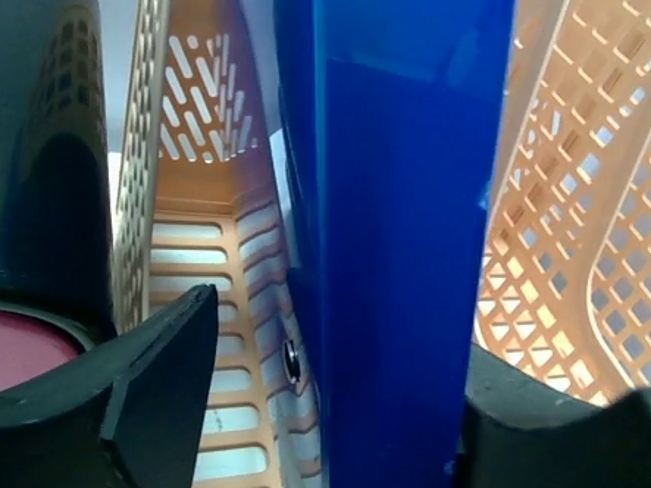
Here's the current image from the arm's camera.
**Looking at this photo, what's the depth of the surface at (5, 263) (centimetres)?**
About 12.5 centimetres

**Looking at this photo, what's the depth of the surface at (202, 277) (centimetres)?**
About 37.0 centimetres

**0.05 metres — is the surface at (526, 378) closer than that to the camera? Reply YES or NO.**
NO

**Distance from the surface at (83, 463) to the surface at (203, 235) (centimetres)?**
About 34.0 centimetres

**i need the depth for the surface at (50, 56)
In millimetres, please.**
About 185 millimetres

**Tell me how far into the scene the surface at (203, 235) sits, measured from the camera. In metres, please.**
About 0.395 metres

